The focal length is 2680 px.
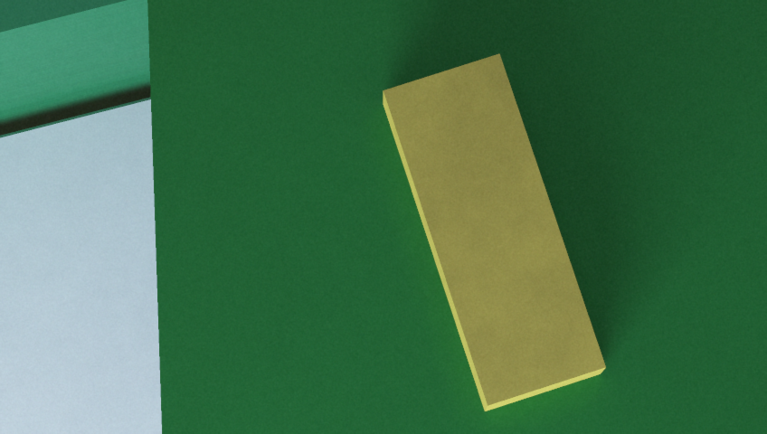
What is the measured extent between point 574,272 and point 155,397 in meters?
0.537

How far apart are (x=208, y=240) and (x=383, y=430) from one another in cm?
11.4

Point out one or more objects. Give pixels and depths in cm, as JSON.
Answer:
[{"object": "block", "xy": [492, 232], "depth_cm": 115.2}]

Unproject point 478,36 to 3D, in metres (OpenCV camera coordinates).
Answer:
(0.043, -0.081, 1.195)

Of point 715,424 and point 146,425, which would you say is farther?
point 146,425

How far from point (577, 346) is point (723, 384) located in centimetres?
7.3

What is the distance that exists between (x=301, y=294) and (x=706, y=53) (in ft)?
0.690

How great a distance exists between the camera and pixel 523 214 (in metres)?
1.153

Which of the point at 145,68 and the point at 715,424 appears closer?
the point at 715,424

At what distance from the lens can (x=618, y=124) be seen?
3.902 ft

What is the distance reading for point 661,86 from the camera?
1.192 m

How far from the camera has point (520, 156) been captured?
3.797 feet

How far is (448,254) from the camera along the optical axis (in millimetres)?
1150

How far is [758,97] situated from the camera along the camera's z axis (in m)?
1.192

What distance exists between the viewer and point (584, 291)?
1.178 meters

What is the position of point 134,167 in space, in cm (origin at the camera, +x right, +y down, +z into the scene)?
(-15.7, -3.1, 168.0)

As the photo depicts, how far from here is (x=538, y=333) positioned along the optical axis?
1.145 m
